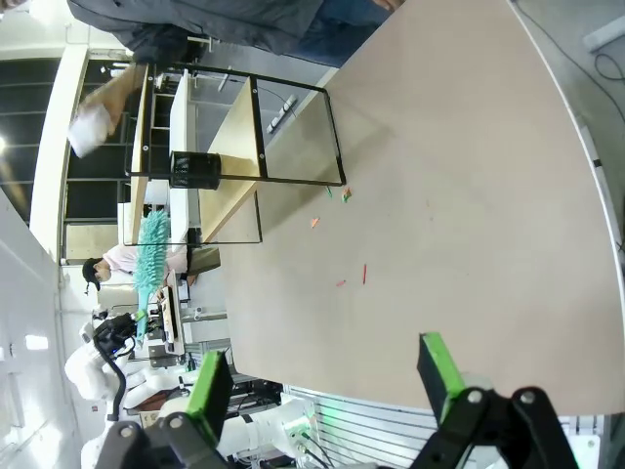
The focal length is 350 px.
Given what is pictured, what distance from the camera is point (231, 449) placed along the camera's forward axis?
89.3cm

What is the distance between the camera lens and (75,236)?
539.1cm

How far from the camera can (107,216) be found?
226.38 inches

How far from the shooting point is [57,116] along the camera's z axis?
17.185 ft

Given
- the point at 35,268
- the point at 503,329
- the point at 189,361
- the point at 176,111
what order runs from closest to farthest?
the point at 503,329, the point at 176,111, the point at 189,361, the point at 35,268

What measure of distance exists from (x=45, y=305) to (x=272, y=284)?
16.730ft

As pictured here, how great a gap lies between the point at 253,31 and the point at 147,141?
0.41 metres

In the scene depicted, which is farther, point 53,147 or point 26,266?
point 53,147

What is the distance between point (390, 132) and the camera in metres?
0.51

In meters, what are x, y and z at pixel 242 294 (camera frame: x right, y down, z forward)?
(-0.223, 0.166, 1.088)

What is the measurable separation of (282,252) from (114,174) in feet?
21.17

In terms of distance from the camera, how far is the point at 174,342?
223.0 cm

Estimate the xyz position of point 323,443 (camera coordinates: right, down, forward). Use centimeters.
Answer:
(3.3, 61.9, 95.9)

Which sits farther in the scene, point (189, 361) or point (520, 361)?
point (189, 361)

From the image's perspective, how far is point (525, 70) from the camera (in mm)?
307

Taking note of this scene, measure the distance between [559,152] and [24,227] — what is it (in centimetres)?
490.9

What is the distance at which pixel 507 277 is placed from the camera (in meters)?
0.35

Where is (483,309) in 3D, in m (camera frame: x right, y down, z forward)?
(0.203, 0.080, 0.379)

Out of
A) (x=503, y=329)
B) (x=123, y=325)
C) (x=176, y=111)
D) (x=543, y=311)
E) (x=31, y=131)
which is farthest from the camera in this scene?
(x=31, y=131)

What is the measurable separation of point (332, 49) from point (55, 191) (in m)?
6.31

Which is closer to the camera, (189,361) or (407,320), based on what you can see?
(407,320)

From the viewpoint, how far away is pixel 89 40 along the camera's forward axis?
5510mm

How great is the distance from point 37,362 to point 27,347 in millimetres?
392
